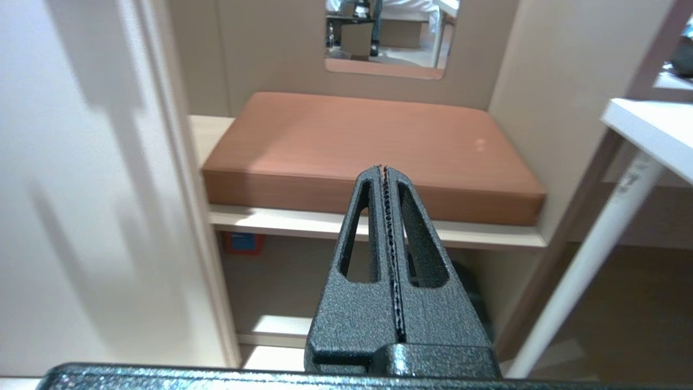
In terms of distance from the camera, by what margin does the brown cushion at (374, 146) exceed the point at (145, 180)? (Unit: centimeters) Around 26.1 cm.
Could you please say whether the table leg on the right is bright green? No, the leg is white.
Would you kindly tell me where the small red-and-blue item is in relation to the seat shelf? Under the shelf, at the left.
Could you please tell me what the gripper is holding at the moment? Nothing; it's empty.
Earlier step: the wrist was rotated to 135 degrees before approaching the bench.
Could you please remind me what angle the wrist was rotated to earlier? 135 degrees
